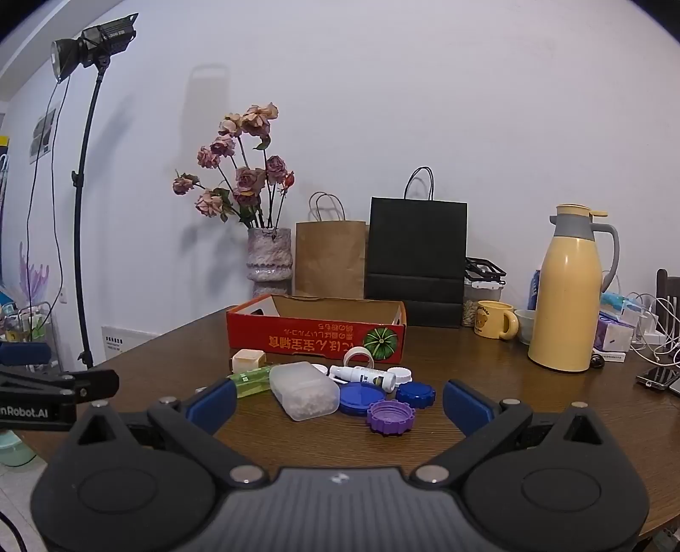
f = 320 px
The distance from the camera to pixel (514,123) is 74.9 centimeters.
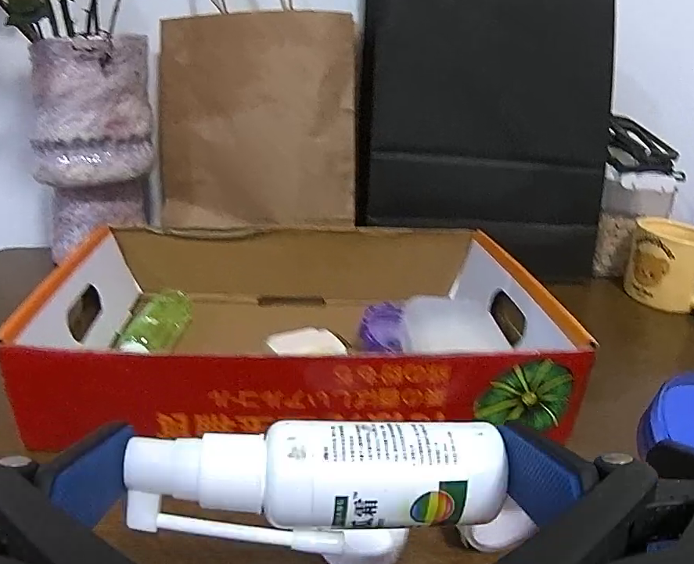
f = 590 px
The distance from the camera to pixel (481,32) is 52.0 centimeters.
